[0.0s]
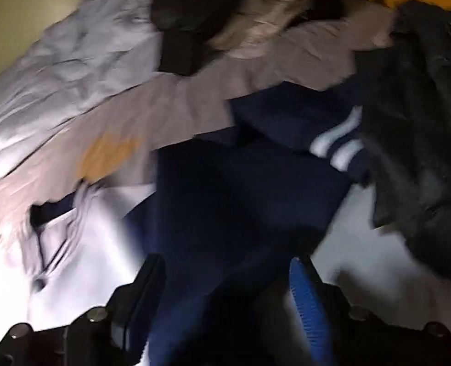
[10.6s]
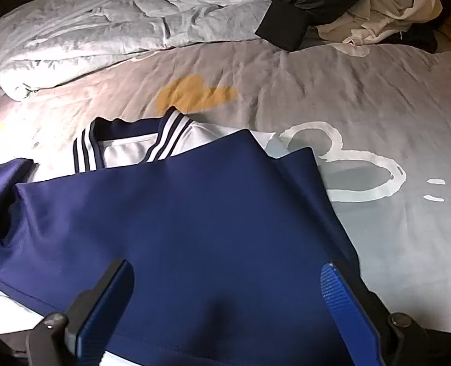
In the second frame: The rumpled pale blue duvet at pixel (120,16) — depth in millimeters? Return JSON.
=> {"answer_mm": 677}
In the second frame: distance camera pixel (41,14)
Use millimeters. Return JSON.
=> {"answer_mm": 666}
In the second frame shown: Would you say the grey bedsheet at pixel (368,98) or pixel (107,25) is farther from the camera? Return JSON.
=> {"answer": "pixel (107,25)"}
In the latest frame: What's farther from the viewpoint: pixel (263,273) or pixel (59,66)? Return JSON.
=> {"answer": "pixel (59,66)"}
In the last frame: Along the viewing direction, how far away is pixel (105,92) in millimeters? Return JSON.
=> {"answer_mm": 503}
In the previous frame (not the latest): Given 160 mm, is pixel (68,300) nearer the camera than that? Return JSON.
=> {"answer": false}
